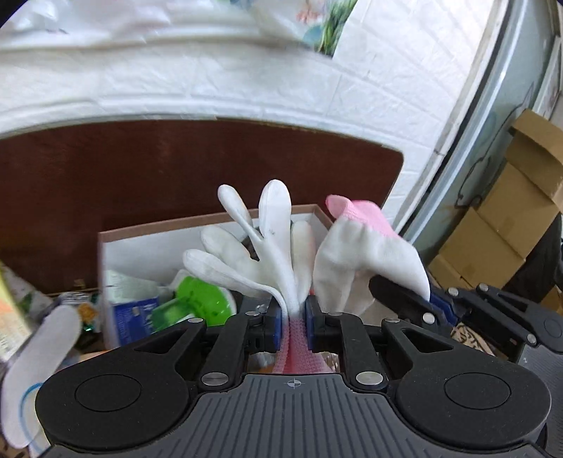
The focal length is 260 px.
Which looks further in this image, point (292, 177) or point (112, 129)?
point (292, 177)

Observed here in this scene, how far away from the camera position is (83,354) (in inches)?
8.12

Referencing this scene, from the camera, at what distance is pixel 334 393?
5.5cm

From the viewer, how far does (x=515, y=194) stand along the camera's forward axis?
77.0 cm

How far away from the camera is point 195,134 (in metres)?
0.235

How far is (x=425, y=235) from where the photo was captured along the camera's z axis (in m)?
0.920

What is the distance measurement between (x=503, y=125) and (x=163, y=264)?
117.2cm

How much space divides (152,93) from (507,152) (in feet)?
4.026

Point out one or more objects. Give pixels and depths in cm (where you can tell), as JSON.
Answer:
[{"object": "open cardboard box", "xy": [141, 234], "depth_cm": 25.7}, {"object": "white insole", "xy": [39, 356]}, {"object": "white glove", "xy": [260, 257]}, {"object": "blue-and-white packet", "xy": [135, 310], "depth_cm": 23.7}]

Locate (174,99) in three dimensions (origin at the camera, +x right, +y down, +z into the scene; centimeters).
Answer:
(-12.2, -14.5, 22.4)

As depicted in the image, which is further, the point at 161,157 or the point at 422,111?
the point at 422,111

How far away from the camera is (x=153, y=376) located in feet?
0.186

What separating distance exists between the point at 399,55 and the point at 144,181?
41.4 centimetres

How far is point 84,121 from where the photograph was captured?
164 millimetres

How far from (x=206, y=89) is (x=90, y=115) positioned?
0.127 meters

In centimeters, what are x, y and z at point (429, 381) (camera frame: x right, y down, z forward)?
(3.6, 3.7, 5.5)

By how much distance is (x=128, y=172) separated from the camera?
220 millimetres

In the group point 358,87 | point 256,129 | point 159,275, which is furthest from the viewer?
point 358,87
